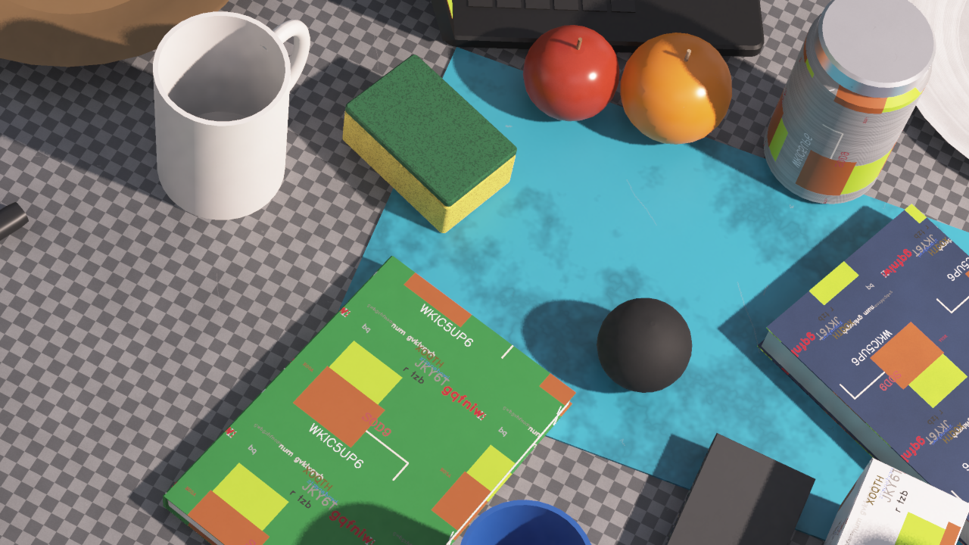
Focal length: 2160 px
Query: How far from the camera would you say the jar seen at [849, 98] is?
A. 0.79 m B. 1.28 m C. 2.07 m D. 3.37 m
Result: B. 1.28 m
Query: Work out how far the mug seen at [219, 88] is from the camera's viewpoint.
A. 1.34 m B. 0.86 m C. 3.24 m D. 2.08 m
Result: A. 1.34 m
Query: please estimate depth for the sponge seen at [428, 143]
A. 2.73 m B. 1.32 m C. 5.62 m
Result: B. 1.32 m
Query: how far apart the jar seen at [849, 98] and the sponge seen at [428, 143]
A. 0.12 m B. 0.26 m
Result: B. 0.26 m
Query: Could you check if the spot at [308, 465] is closer to the camera than 3 m?
A. Yes B. No
Result: A. Yes
Query: How far is the ball seen at [644, 345] from where the picture was taken?
A. 1.26 m B. 2.55 m
Result: A. 1.26 m
